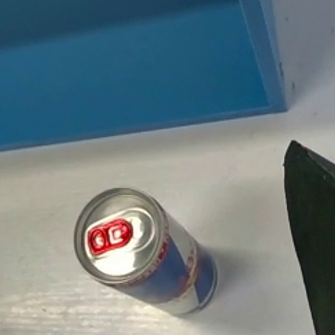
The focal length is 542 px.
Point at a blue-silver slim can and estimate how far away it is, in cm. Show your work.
Pixel: (144, 249)
Endpoints: (126, 294), (167, 213)
Size in pixels = sqrt((167 - 126)**2 + (294 - 213)**2) = 91 px
Actual size ~ 4.8 cm
Depth = focal length * actual size / size in pixels = 542 * 4.8 / 91 = 28.6 cm
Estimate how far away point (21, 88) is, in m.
0.52
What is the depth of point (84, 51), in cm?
51.2
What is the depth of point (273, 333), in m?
0.36
